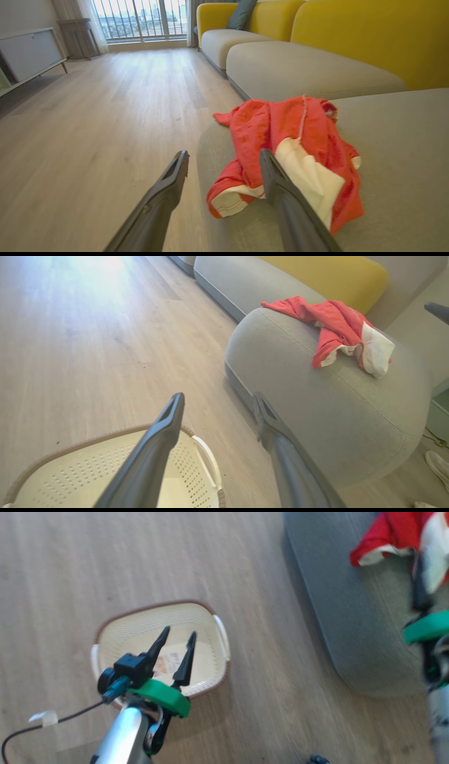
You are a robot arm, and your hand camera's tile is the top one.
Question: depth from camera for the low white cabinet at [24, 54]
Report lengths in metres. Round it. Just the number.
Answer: 1.50

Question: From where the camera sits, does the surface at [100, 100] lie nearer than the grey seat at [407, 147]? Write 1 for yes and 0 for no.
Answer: 0

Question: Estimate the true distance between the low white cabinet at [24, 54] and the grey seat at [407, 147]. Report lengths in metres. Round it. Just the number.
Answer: 2.53

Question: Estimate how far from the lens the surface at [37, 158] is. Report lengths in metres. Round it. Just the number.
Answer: 0.89

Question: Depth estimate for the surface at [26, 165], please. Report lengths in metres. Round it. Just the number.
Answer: 0.85

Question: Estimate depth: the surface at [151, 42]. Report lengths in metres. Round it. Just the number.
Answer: 3.46

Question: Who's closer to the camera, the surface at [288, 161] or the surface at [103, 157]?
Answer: surface at [288, 161]

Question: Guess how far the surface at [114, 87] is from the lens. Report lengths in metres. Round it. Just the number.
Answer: 1.73

